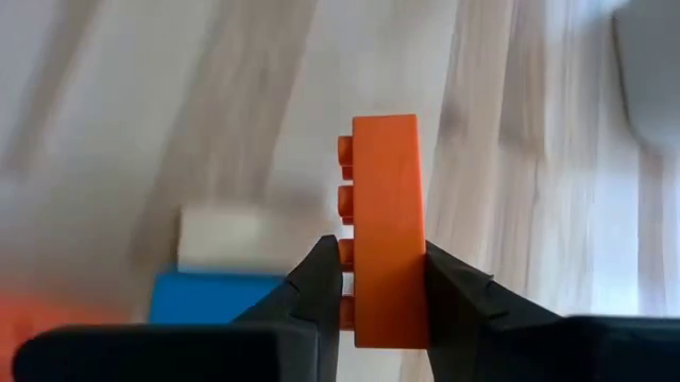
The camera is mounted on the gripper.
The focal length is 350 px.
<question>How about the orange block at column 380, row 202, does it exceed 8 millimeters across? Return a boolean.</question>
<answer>true</answer>
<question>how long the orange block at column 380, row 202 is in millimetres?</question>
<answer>approximately 63 millimeters</answer>
